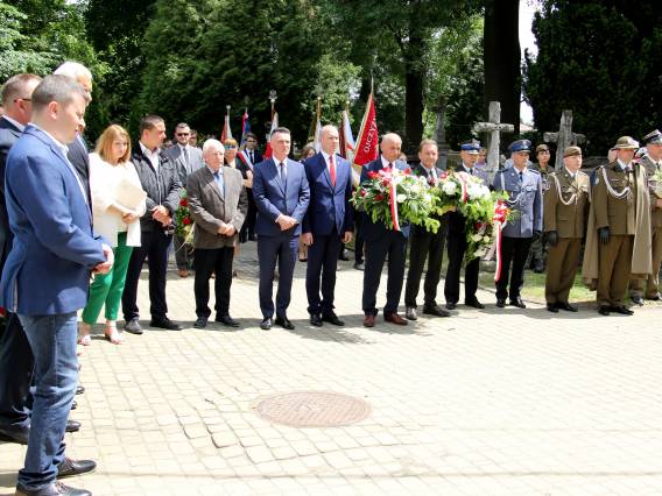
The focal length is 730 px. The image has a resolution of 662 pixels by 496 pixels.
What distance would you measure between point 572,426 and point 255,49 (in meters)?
25.8

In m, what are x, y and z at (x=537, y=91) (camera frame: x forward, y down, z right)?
(18.31, -3.98, 5.25)

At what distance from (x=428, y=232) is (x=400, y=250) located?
19.9 inches

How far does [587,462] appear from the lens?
470 cm

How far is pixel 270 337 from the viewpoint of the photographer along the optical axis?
8.08 metres

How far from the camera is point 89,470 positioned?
4.39 m

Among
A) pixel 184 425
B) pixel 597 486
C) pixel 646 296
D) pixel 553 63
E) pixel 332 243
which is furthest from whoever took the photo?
pixel 553 63

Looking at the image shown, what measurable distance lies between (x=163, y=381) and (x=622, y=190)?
668 centimetres

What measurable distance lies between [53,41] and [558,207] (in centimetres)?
3115

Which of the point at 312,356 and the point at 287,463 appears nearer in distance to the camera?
the point at 287,463

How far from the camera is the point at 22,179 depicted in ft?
12.1

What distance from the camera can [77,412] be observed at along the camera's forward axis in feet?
17.9

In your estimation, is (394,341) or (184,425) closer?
(184,425)

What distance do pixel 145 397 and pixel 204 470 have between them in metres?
1.55

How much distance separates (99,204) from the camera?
6883 millimetres

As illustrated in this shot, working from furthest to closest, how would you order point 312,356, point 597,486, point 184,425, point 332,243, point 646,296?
1. point 646,296
2. point 332,243
3. point 312,356
4. point 184,425
5. point 597,486

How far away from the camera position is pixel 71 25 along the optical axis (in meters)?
38.7

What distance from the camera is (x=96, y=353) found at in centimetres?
708

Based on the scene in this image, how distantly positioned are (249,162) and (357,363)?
870cm

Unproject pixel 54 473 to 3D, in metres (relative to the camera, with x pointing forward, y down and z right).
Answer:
(3.90, 1.20, -1.48)

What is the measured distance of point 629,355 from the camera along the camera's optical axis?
24.8 feet

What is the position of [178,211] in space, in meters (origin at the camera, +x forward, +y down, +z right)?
(9.19, -0.46, -1.92)

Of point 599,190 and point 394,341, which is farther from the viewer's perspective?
point 599,190
